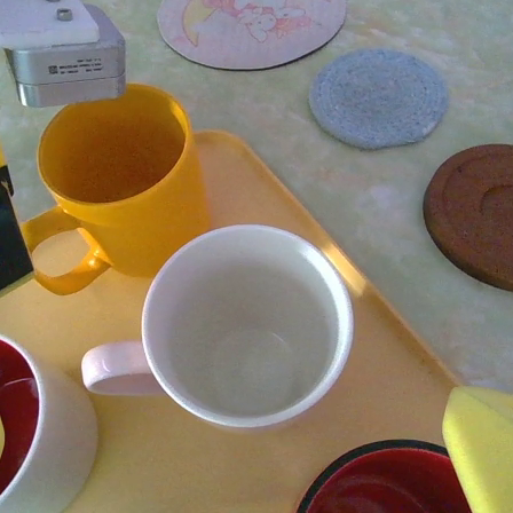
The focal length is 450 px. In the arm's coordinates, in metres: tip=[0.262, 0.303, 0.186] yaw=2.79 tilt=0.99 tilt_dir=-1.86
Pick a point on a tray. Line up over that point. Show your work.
Tray: pixel (384, 341)
Where the gripper would land: (251, 473)
Gap right in the picture ≈ 0.081 m
Gap up in the picture ≈ 0.067 m
Picture right, in the arm's axes = (cos(yaw), sin(yaw)) = (cos(2.79), sin(2.79)) = (-0.939, 0.344)
Picture up, in the arm's axes = (-sin(yaw), cos(yaw)) = (-0.344, -0.939)
Move = gap right × picture right + gap up × picture up = 0.081 × (-0.939, 0.344) + 0.067 × (-0.344, -0.939) = (-0.099, -0.035) m
New position = tip + move = (0.262, 0.303) + (-0.099, -0.035) = (0.163, 0.268) m
Length of the move = √((-0.099)² + (-0.035)²) = 0.105 m
Lined up before the move (within 0.02 m)? 0.105 ≥ 0.02, so no
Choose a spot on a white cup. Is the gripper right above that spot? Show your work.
White cup: pixel (245, 325)
Where the gripper would land: (251, 473)
Gap right in the picture ≈ 0.001 m
Gap up in the picture ≈ 0.077 m
Picture right, in the arm's axes = (cos(yaw), sin(yaw)) = (cos(2.79), sin(2.79)) = (-0.939, 0.344)
Picture up, in the arm's axes = (-sin(yaw), cos(yaw)) = (-0.344, -0.939)
Move = gap right × picture right + gap up × picture up = 0.001 × (-0.939, 0.344) + 0.077 × (-0.344, -0.939) = (-0.027, -0.072) m
New position = tip + move = (0.262, 0.303) + (-0.027, -0.072) = (0.235, 0.231) m
Length of the move = √((-0.027)² + (-0.072)²) = 0.077 m
Lined up (within 0.02 m)? 0.077 ≥ 0.02, so no
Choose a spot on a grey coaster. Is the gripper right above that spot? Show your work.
Grey coaster: pixel (378, 96)
Where the gripper would land: (251, 473)
Gap right in the picture ≈ 0.115 m
Gap up in the picture ≈ 0.263 m
Picture right, in the arm's axes = (cos(yaw), sin(yaw)) = (cos(2.79), sin(2.79)) = (-0.939, 0.344)
Picture up, in the arm's axes = (-sin(yaw), cos(yaw)) = (-0.344, -0.939)
Move = gap right × picture right + gap up × picture up = 0.115 × (-0.939, 0.344) + 0.263 × (-0.344, -0.939) = (-0.198, -0.207) m
New position = tip + move = (0.262, 0.303) + (-0.198, -0.207) = (0.064, 0.096) m
Length of the move = √((-0.198)² + (-0.207)²) = 0.286 m
Lined up (within 0.02 m)? 0.286 ≥ 0.02, so no
